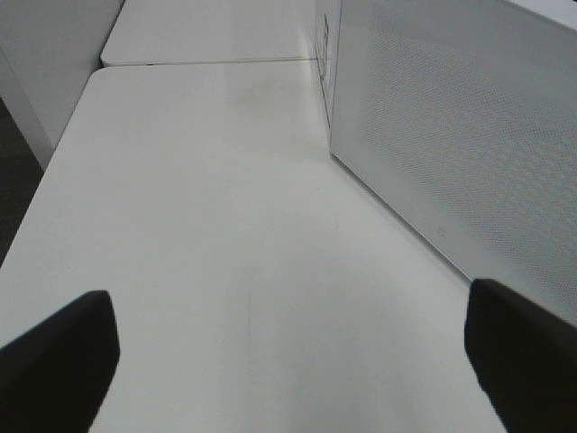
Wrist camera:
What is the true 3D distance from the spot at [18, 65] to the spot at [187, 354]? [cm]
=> ~37.1 cm
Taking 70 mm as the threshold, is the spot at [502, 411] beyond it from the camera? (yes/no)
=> Yes
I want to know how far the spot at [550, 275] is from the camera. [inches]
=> ~13.2 in
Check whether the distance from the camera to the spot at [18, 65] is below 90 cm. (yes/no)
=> Yes
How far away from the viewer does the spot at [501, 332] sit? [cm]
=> ~10.3 cm
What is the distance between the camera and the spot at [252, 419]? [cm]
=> ~34.6 cm
